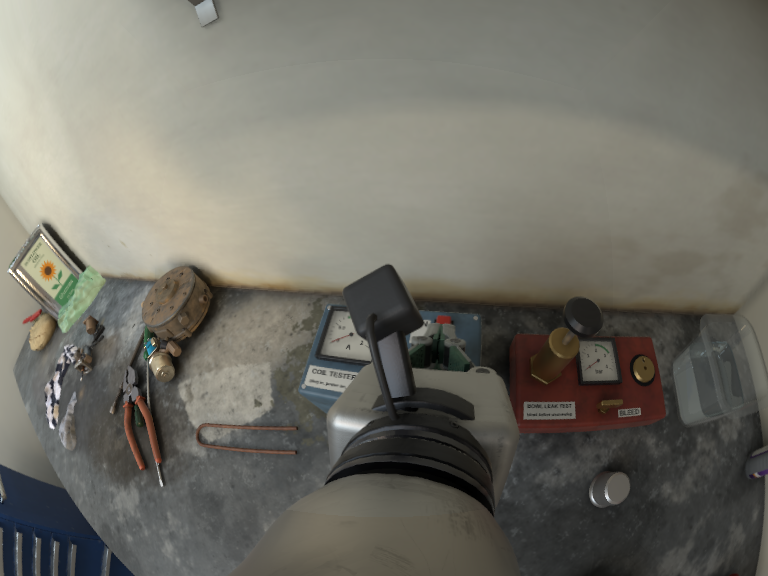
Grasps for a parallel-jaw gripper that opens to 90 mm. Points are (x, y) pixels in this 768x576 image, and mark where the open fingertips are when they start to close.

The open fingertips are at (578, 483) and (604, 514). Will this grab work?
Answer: No

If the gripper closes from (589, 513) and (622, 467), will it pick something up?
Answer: Yes

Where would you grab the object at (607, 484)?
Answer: [[602, 513], [607, 466]]

